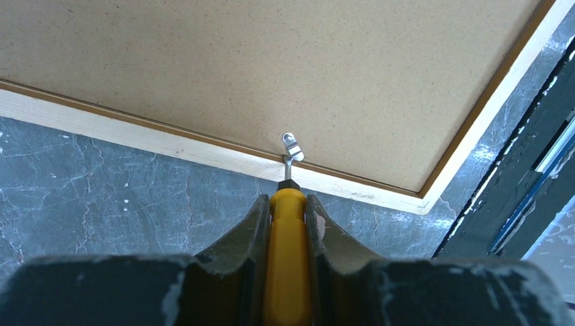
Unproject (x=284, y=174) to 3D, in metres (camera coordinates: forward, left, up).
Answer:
(0.215, 0.006, -0.007)

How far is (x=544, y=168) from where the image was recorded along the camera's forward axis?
0.902 ft

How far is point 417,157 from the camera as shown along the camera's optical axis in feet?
0.79

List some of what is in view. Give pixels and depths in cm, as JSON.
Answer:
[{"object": "backing board", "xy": [271, 61], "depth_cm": 17.7}, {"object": "small silver metal clip", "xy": [292, 146], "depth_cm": 20.6}]

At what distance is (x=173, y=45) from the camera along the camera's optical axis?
0.518ft

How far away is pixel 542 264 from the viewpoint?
35.2 centimetres

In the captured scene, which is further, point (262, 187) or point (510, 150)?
point (510, 150)

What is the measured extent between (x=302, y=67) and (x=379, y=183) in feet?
0.39

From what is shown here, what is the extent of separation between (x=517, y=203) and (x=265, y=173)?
0.855 feet

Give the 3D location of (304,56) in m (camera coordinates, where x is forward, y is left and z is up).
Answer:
(0.181, -0.007, 0.066)

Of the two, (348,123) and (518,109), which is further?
(518,109)

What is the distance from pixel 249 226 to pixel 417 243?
9.63 inches

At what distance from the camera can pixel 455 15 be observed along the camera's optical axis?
0.19 meters

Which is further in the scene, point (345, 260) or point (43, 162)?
point (43, 162)

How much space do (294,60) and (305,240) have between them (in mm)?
118

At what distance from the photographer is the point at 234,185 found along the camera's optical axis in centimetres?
21.8

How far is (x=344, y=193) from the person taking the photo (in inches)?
9.29

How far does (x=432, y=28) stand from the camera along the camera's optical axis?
0.627 feet
